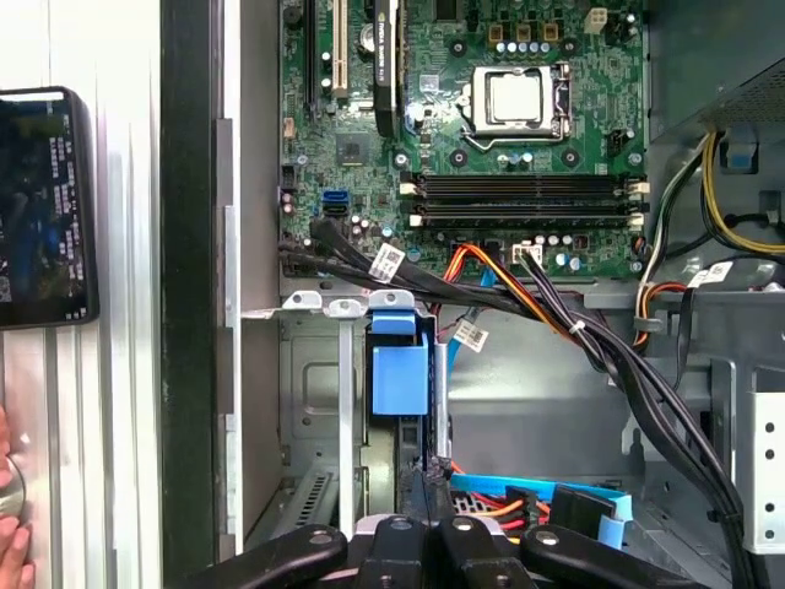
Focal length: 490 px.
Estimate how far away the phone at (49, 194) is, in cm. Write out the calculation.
Real size ≈ 16.4 cm
Endpoints: (49, 87), (49, 324)
Size in pixels = 324 - 87 = 237 px
Distance from the camera = focal length × real size / size in pixels = 490 × 16.4 / 237 = 33.9 cm
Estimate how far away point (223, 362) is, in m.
0.175
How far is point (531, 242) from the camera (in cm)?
32.0
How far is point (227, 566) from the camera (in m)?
0.095
